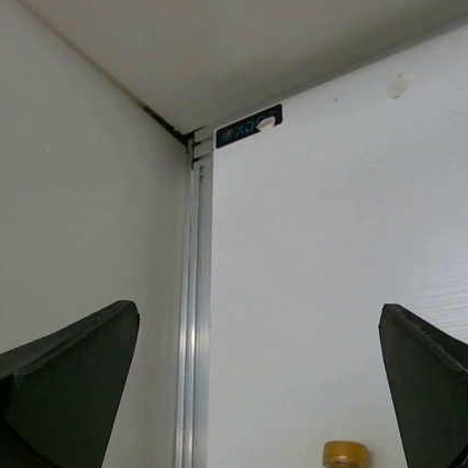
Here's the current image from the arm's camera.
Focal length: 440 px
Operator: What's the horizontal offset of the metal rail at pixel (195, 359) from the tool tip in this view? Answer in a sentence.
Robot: The side offset from the fingertips to the metal rail at pixel (195, 359) works out to 0.094 m left.
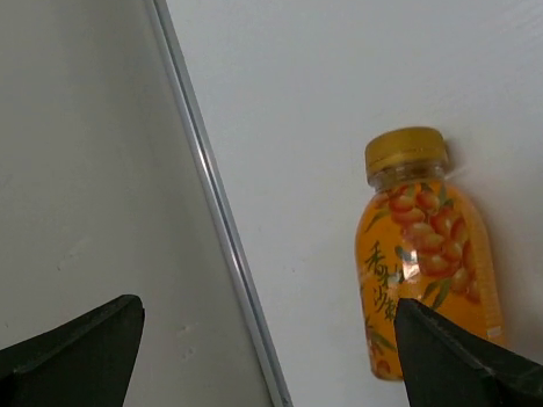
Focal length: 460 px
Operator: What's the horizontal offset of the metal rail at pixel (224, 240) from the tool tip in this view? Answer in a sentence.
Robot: The side offset from the fingertips to the metal rail at pixel (224, 240) works out to 0.054 m left.
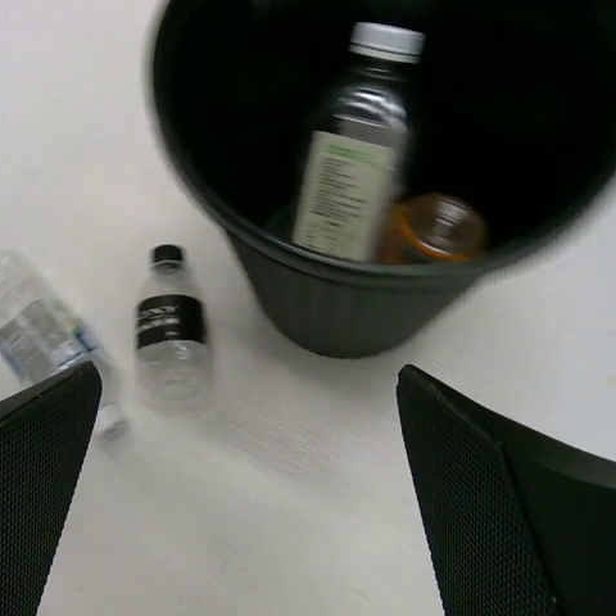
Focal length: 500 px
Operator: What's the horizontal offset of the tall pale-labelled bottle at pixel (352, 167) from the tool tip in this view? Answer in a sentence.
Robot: The side offset from the fingertips to the tall pale-labelled bottle at pixel (352, 167) works out to 0.062 m right.
